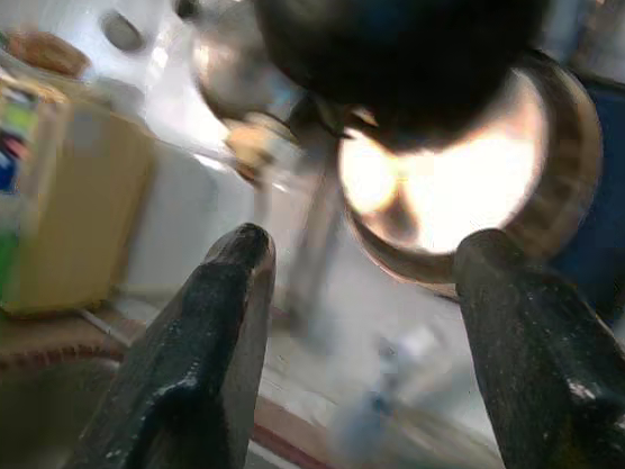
The vector from the hanging pan at 461,185 to point 177,140 has a length of 44.5 cm.
Of the pair the hanging pan at 461,185 and point 177,140, the one farther out is point 177,140.
Point 56,231 lies at roughly 56.8 cm from the camera.
Point 446,136 sits 44.9 cm from the camera.
From the viewpoint of this photo, point 28,219 is 53.2 cm away.
Point 92,339 appears at a camera distance of 60.8 cm.
